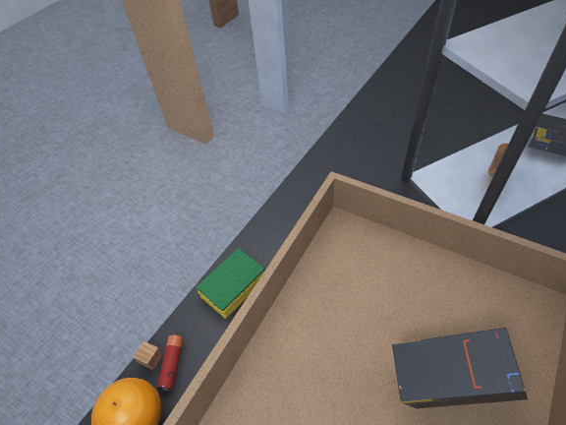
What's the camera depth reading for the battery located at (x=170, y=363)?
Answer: Approximately 56.1 cm.
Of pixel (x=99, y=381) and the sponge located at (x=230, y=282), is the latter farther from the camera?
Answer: No.
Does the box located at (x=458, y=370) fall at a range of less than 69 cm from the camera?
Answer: Yes.
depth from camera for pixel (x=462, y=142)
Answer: Approximately 81.5 cm.
